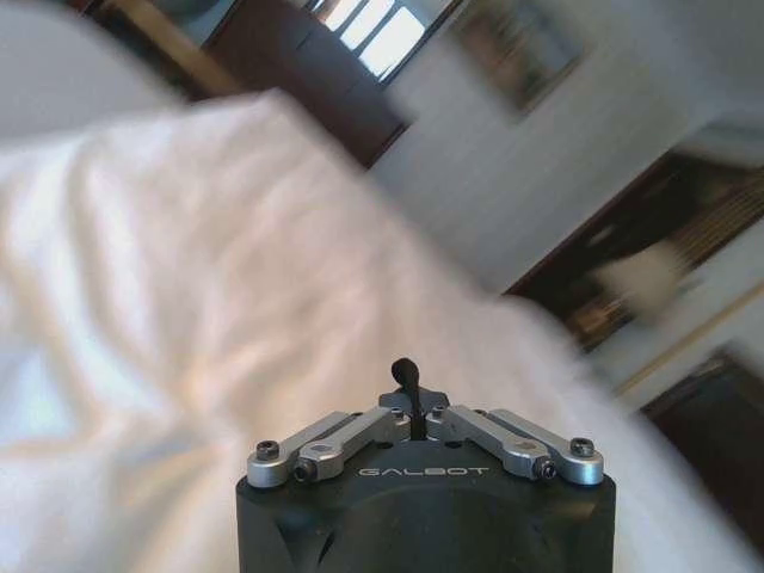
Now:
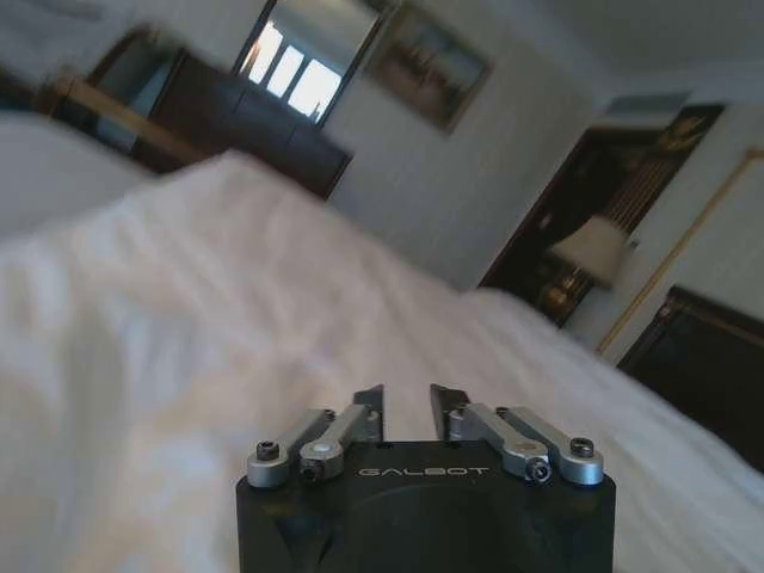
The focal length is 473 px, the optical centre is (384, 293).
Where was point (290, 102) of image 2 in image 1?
[362, 55]
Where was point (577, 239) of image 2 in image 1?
[629, 266]
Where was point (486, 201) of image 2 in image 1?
[542, 201]
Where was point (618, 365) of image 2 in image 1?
[638, 412]
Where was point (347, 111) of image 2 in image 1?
[418, 74]
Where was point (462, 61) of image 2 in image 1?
[553, 44]
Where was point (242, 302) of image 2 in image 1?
[153, 311]
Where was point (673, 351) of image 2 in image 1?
[704, 414]
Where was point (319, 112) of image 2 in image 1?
[387, 70]
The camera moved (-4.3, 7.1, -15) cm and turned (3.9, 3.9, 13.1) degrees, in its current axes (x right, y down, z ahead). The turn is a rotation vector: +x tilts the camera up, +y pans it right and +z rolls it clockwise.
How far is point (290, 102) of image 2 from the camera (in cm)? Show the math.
Same point in image 1: (362, 55)
Lens distortion: small
Corrected for the turn = (362, 55) rotated by (-3.9, -3.9, -13.1) degrees = (282, 106)
Disparity in x = 282 - 290 = -8 px, too small to triangulate
Estimated depth ≈ 329.7 cm
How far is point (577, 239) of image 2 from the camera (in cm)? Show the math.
Same point in image 1: (629, 266)
Lens distortion: small
Corrected for the turn = (629, 266) rotated by (-3.9, -3.9, -13.1) degrees = (580, 249)
Disparity in y = 249 - 239 = 10 px
Pixels from centre = 249 - 293 = -44 px
Depth = (focal length * move down - pixels from centre * move ahead) / disparity = (473 * 7.1 - (-44) * (-15)) / 10 = (3358.3 - 660) / 10 = 2698.3 / 10 = 269.8 cm
